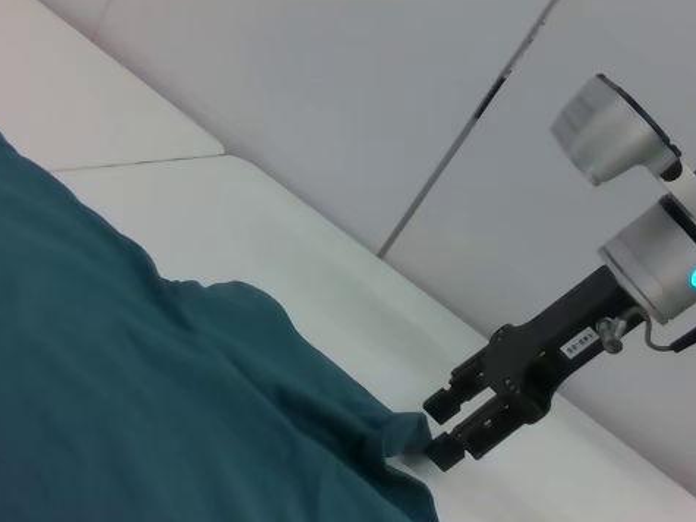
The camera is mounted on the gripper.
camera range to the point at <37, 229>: 49cm.
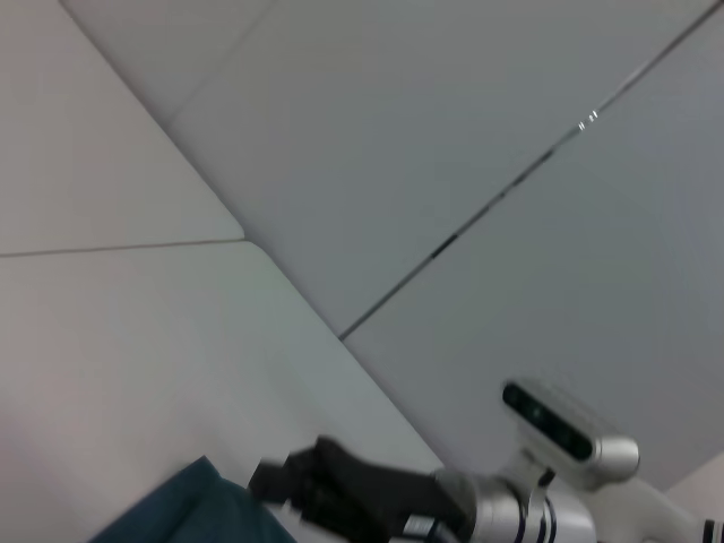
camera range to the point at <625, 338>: 75cm.
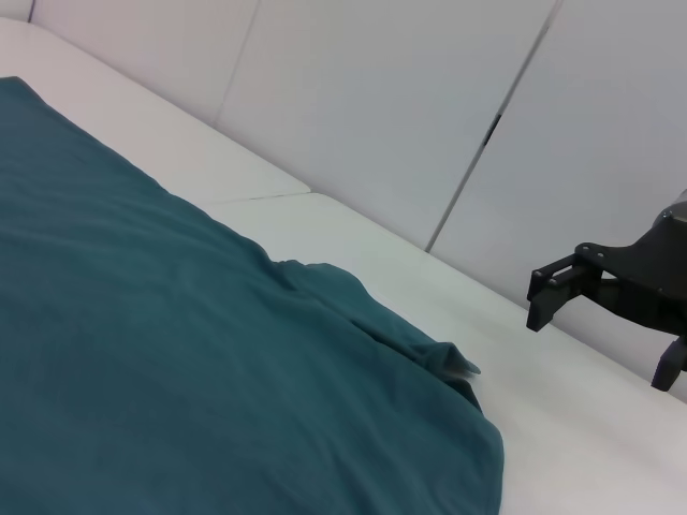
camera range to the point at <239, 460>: 33cm.
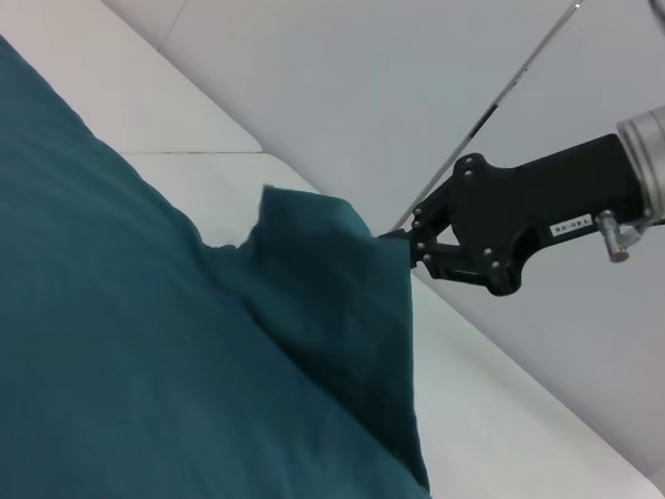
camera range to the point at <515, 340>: 76cm.
